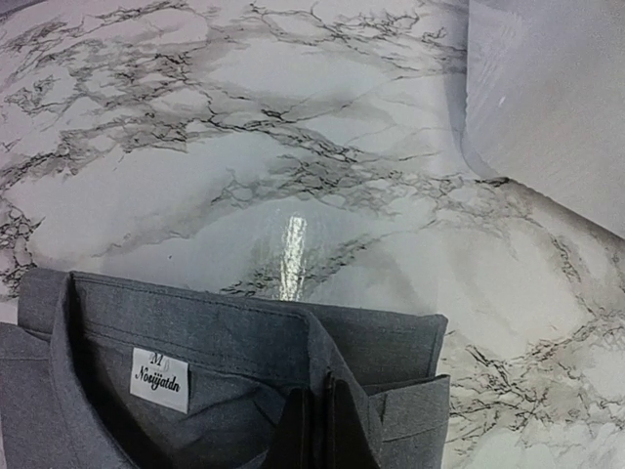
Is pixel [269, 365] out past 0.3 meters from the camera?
no

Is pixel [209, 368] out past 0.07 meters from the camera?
yes

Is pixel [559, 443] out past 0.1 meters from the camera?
yes

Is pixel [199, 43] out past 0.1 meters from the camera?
yes

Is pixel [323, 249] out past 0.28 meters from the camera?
no

